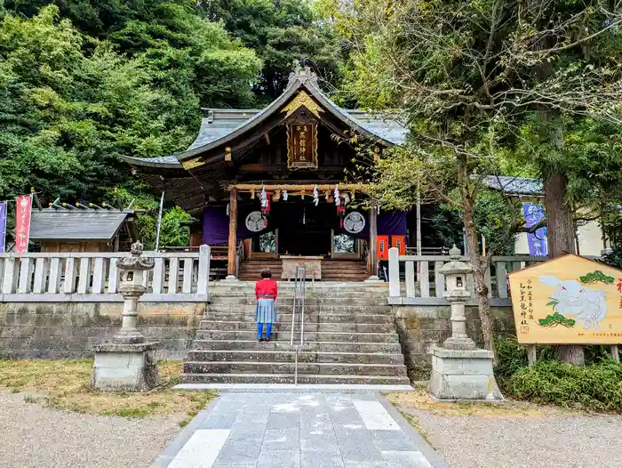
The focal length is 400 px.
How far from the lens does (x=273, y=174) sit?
10.9m

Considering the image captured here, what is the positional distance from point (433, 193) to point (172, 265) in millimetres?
5511

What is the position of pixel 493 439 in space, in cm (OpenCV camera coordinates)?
(194, 217, 420)

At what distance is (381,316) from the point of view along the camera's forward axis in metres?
7.68

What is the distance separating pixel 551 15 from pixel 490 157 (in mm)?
2552

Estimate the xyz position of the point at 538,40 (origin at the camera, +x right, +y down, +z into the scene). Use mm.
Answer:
(3636, -3083, 6320)

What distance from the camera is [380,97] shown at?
23.4ft

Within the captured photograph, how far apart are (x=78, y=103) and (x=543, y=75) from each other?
2072 centimetres

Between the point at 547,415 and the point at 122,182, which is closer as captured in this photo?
the point at 547,415

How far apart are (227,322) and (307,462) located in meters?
4.38

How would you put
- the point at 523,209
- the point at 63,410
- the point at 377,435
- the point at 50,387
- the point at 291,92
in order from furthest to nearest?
the point at 523,209
the point at 291,92
the point at 50,387
the point at 63,410
the point at 377,435

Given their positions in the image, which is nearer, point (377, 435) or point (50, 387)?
point (377, 435)

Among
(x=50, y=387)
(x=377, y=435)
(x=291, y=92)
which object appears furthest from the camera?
(x=291, y=92)

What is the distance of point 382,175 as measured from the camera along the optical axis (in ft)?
24.8

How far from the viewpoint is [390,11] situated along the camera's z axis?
6.31 metres

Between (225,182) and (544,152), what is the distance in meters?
7.56

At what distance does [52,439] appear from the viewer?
156 inches

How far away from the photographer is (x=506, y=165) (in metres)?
6.89

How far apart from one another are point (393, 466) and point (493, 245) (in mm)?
4651

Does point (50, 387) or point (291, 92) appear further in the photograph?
point (291, 92)

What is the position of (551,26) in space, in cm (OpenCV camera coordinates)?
(390, -337, 643)

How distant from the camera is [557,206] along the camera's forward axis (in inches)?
259

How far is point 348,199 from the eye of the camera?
11.0m
